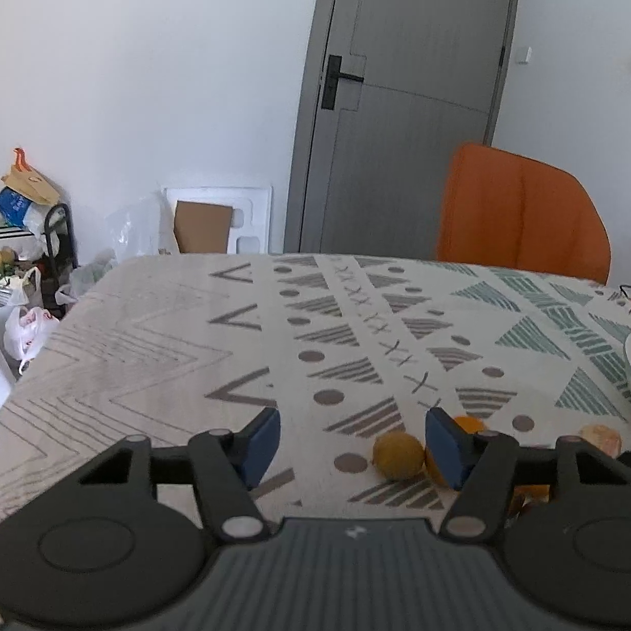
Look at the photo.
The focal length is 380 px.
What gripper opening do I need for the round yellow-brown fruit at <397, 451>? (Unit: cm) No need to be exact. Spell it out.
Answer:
Three centimetres
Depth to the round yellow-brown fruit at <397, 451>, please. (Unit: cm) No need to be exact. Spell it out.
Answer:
Eighteen centimetres
